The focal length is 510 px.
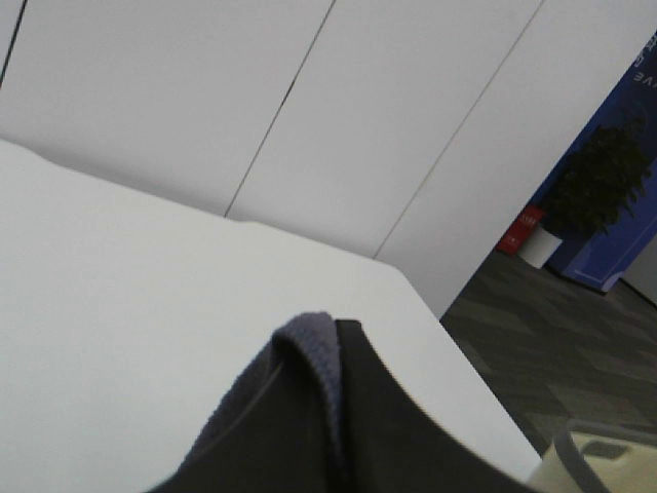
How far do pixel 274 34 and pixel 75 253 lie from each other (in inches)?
18.26

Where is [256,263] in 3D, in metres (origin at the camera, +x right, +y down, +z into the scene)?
(-0.121, 0.067, 0.868)

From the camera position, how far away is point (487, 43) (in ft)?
3.297

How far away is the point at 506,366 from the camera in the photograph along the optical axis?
283.8 centimetres

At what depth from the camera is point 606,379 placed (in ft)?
11.316

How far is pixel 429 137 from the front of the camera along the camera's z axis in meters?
1.082

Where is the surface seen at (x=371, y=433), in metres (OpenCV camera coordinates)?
(0.006, 0.030, 0.073)

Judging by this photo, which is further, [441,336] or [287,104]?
[441,336]

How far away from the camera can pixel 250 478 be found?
6.1cm

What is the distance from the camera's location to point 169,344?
1.945 feet

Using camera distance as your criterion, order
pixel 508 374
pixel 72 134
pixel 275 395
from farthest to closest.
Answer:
pixel 508 374
pixel 72 134
pixel 275 395

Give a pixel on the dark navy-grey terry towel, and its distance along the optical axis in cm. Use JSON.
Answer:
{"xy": [304, 355], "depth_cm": 9.6}

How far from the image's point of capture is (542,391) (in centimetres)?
278.3

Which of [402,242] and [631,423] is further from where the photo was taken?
[631,423]

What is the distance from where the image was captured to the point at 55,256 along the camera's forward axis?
62.2cm

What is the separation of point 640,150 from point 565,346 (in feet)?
6.788

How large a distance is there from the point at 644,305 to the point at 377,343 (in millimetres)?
6394

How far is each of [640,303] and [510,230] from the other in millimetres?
2514
